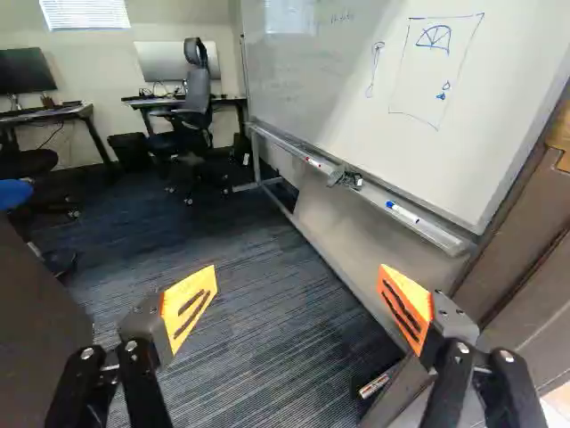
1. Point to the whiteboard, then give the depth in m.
<392, 99>, 0.63 m
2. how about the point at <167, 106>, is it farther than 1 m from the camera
Yes.
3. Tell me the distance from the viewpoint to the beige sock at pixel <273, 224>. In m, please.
Not in this picture.
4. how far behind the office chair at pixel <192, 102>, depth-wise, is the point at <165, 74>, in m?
0.52
